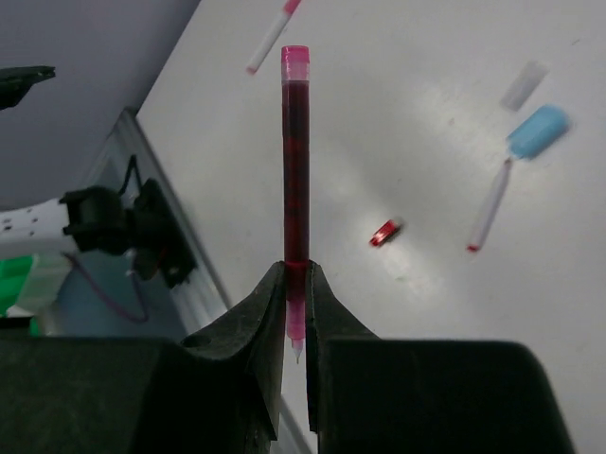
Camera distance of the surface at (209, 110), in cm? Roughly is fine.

about 59 cm

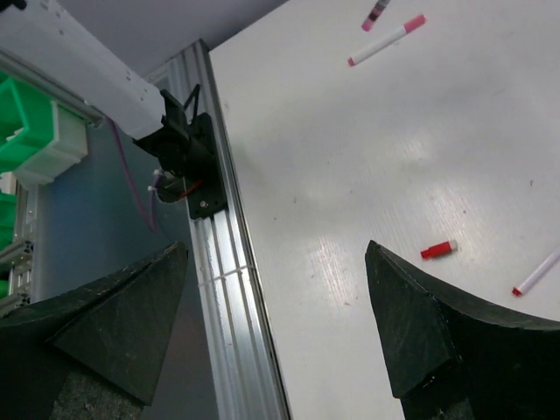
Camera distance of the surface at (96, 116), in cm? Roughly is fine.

about 78 cm

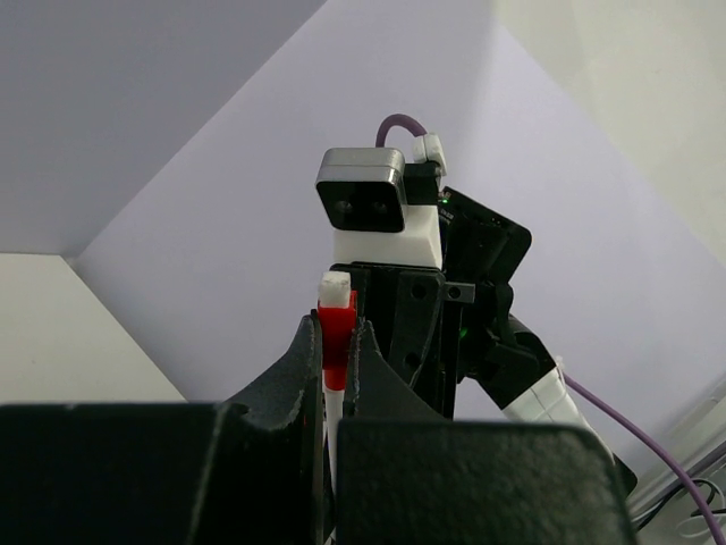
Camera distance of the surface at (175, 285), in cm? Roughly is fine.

about 85 cm

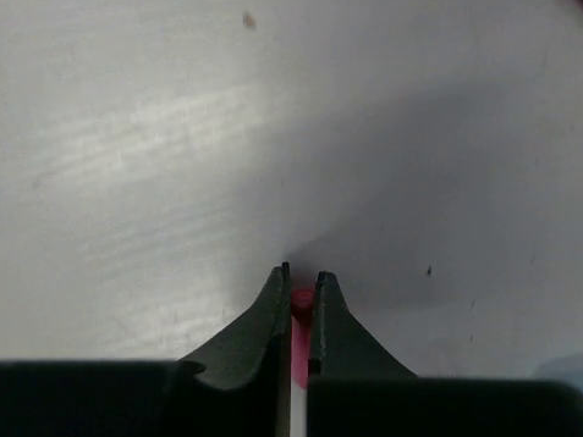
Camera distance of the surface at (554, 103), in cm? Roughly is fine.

about 13 cm

